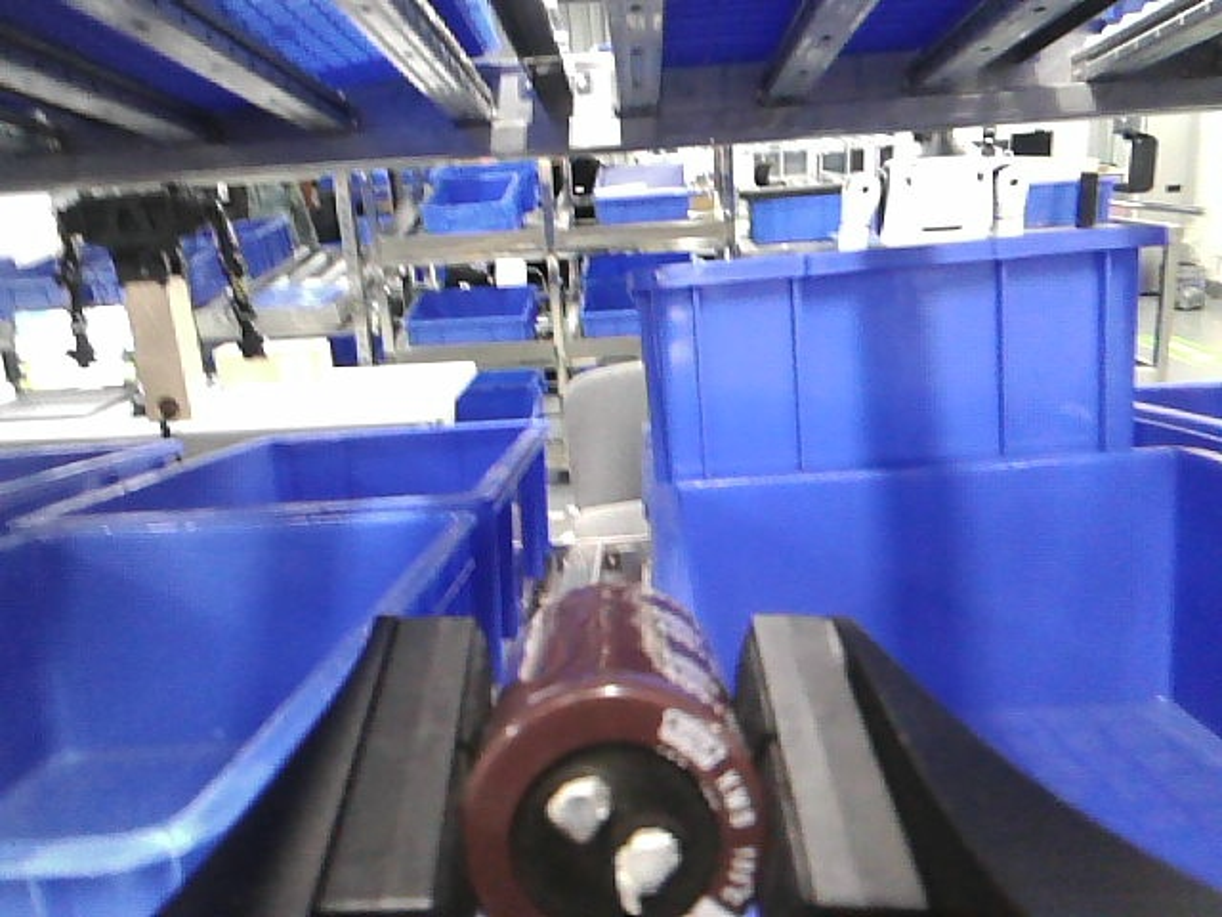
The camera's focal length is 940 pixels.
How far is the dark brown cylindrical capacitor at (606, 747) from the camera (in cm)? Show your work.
Actual size: about 2.7 cm
Edge pixels: (480, 747), (749, 747)
Size in pixels = 749 - 480 = 269 px
Distance = focal length * actual size / size in pixels = 940 * 2.7 / 269 = 9.4 cm
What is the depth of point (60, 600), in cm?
63.8
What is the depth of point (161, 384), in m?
1.853
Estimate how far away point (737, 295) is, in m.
0.605
